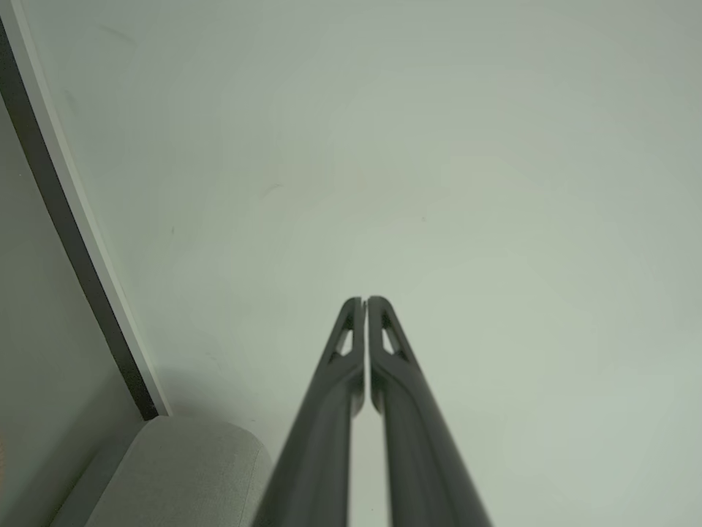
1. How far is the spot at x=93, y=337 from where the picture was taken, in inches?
26.6 in
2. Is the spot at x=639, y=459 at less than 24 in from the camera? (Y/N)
N
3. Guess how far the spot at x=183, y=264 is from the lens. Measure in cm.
62.8 cm
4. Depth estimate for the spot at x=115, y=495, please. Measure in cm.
53.1 cm
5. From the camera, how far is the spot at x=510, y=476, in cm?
91.2 cm
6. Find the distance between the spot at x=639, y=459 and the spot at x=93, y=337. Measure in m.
1.318 m
